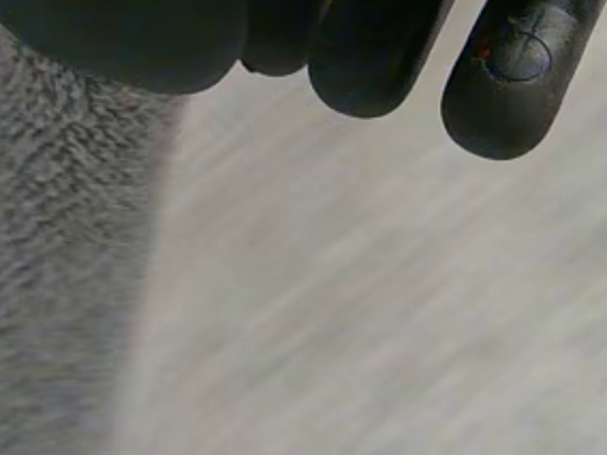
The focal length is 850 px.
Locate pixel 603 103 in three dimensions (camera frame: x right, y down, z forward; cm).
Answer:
(19.3, -8.1, 55.2)

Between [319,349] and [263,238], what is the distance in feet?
0.278

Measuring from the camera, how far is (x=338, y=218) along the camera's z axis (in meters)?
0.584

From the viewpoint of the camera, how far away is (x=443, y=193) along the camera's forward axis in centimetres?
57.0

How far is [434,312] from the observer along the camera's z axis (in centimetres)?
56.2

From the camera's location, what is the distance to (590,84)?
0.555 meters

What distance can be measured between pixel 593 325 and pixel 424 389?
111 millimetres

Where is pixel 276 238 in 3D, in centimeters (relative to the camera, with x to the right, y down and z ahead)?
(-1.9, 0.6, 59.3)

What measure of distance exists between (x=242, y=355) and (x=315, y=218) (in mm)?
106

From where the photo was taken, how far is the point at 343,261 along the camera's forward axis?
580 mm

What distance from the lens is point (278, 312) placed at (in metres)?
0.586

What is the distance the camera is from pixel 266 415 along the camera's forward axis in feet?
1.900

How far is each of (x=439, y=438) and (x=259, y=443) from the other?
11.8 cm

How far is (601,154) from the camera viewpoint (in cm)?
54.9

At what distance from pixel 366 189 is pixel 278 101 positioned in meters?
0.091

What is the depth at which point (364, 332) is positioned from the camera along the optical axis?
22.48 inches

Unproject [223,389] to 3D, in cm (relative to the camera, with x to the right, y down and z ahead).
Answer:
(-5.5, 11.0, 58.8)

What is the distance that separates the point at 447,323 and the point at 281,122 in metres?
0.179
